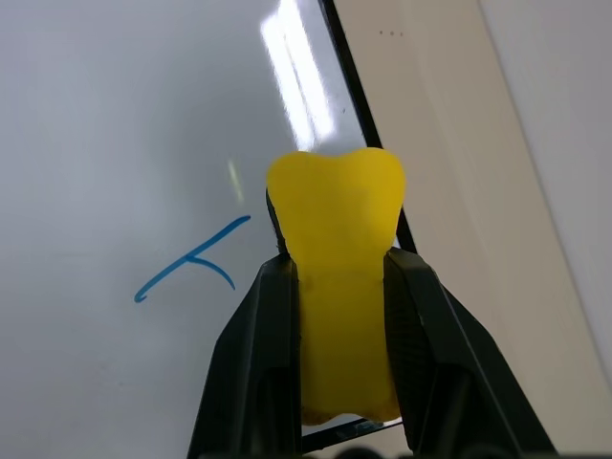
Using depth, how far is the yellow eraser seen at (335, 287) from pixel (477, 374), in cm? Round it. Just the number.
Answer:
4
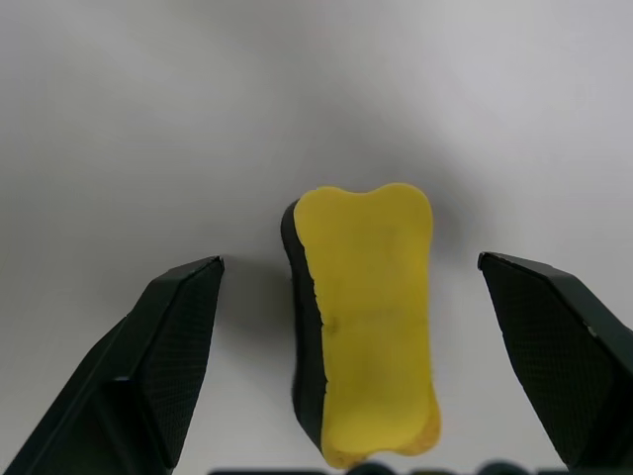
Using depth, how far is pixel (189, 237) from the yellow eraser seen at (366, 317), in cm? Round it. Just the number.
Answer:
5
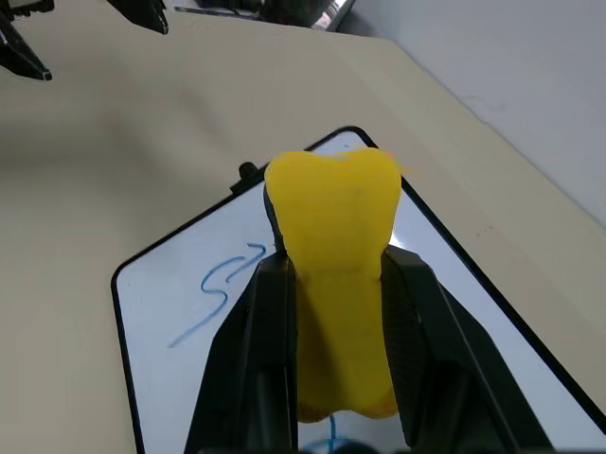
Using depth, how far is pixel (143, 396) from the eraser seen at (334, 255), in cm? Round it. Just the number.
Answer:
18
